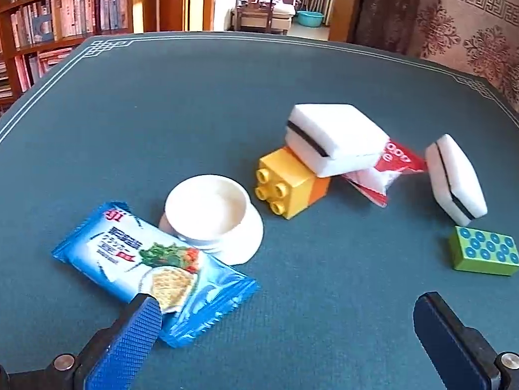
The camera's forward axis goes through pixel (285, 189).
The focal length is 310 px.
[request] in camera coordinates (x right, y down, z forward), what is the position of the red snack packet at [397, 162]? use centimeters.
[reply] (8.2, -3.4, 22.5)
